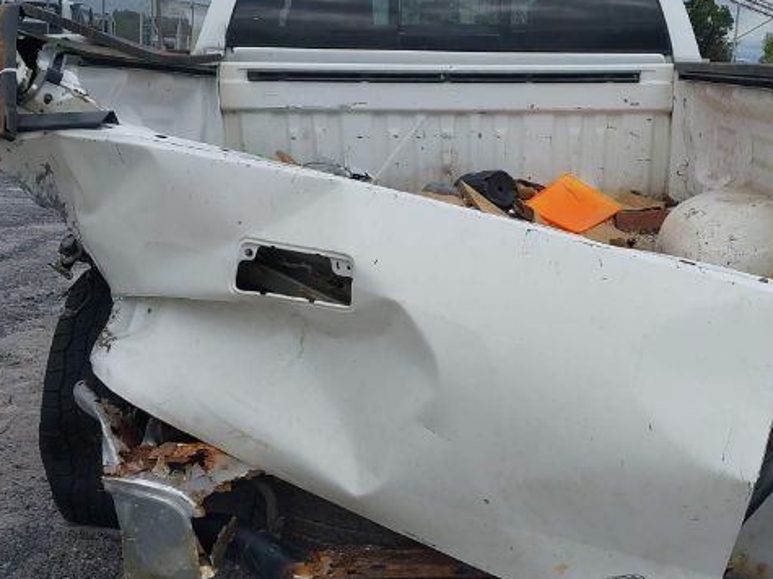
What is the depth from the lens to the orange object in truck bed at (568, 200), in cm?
417.6
